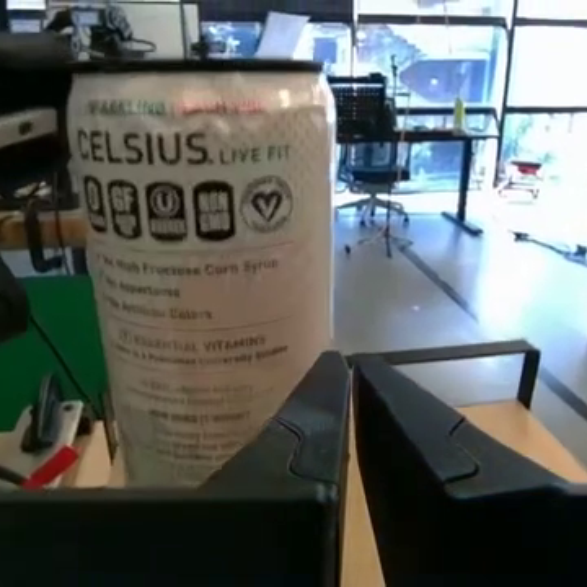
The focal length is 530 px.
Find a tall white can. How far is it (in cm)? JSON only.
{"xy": [203, 136], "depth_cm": 9.6}
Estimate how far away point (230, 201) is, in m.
0.10
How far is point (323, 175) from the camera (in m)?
0.11
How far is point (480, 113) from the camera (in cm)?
396.4
